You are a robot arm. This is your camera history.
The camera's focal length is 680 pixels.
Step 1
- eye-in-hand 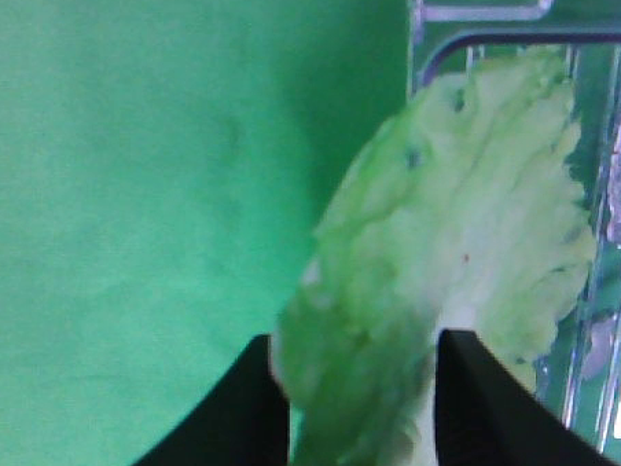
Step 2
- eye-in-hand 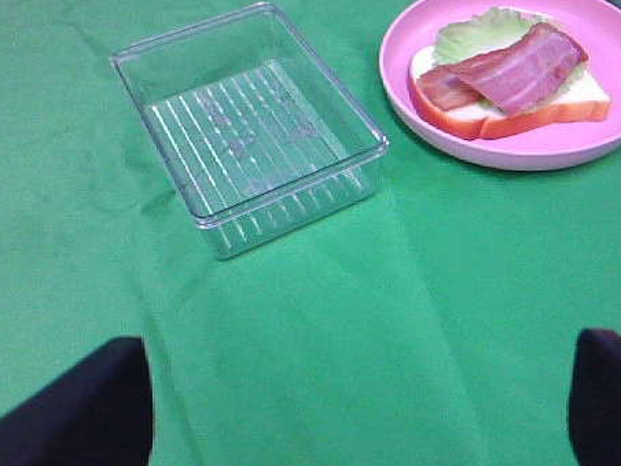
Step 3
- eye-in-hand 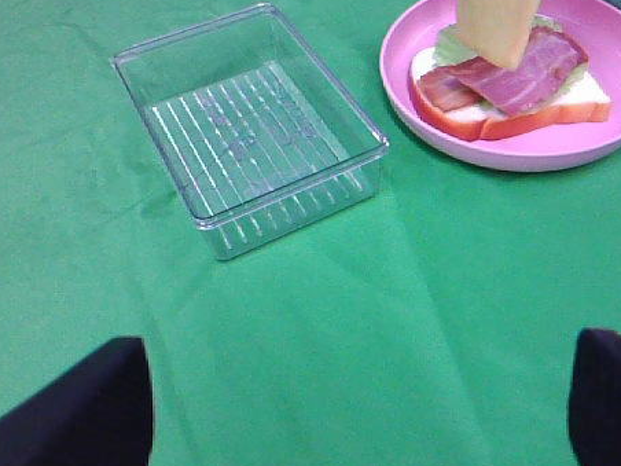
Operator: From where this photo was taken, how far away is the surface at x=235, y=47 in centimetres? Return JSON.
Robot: {"answer_cm": 54.5}
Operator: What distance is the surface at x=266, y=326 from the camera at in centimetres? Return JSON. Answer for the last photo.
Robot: {"answer_cm": 41.2}
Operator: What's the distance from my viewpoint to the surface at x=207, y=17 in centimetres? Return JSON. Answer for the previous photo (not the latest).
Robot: {"answer_cm": 61.7}
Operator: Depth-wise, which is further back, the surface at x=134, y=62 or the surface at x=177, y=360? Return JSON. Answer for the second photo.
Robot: {"answer": "surface at x=134, y=62"}
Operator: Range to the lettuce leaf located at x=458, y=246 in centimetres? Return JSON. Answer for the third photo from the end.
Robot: {"answer_cm": 11.9}
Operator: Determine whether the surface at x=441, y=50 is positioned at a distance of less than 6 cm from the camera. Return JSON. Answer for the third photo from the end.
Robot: {"answer": false}
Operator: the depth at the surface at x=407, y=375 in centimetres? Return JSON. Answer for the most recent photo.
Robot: {"answer_cm": 38.3}
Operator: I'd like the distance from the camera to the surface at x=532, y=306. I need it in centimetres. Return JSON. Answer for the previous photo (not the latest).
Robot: {"answer_cm": 40.2}
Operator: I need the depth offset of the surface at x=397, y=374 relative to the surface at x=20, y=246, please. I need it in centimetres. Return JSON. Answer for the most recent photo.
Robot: {"answer_cm": -8.3}
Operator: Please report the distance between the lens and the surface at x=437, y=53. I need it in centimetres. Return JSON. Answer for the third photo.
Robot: {"answer_cm": 51.7}
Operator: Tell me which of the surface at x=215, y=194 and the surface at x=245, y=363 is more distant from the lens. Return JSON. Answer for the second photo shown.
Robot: {"answer": "surface at x=215, y=194"}
